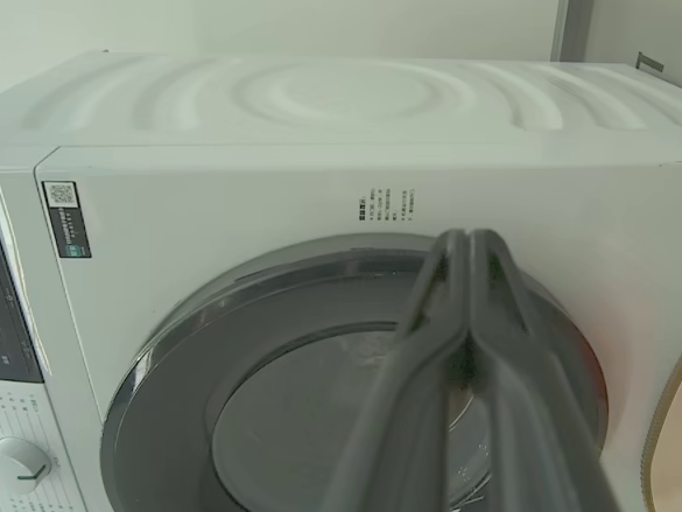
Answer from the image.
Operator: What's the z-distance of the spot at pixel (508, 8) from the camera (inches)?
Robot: It's roughly 35in from the lens.
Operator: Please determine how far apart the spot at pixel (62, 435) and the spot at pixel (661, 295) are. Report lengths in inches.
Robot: About 20in, straight-line.
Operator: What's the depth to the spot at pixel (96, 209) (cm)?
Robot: Somewhere near 40cm.
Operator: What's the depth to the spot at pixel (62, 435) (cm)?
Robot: Its depth is about 51cm.
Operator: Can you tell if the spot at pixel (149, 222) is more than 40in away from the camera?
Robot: No.
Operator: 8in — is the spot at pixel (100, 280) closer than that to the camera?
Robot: No.
